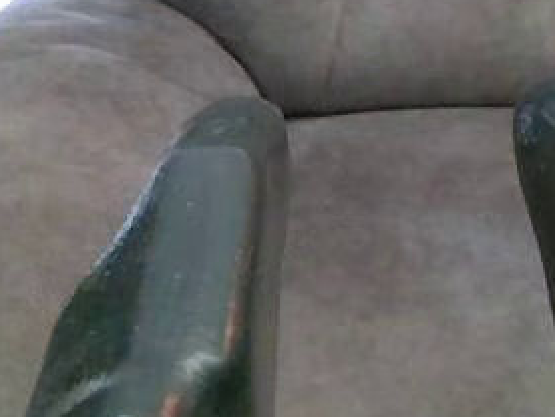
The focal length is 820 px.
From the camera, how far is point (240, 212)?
6.8 centimetres

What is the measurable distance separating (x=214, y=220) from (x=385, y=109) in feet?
2.409

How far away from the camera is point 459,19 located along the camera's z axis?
0.744 metres

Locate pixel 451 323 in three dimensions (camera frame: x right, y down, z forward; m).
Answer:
(0.112, 0.072, 0.530)

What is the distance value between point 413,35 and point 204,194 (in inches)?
28.05

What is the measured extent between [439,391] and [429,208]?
6.91 inches

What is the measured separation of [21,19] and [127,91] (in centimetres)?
16.3

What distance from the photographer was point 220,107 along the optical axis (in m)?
0.088

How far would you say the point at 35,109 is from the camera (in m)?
0.577

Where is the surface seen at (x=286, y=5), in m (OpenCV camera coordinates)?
(0.008, -0.192, 0.749)

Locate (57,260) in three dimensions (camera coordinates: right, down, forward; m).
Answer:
(-0.129, 0.029, 0.478)

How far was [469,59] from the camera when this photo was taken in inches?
29.68

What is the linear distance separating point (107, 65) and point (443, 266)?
12.33 inches

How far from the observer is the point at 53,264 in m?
0.474

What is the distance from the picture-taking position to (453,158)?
2.276 feet

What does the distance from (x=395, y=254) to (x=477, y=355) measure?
0.348ft

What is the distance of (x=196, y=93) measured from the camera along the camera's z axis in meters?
0.698

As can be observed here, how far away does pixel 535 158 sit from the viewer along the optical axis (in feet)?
0.290
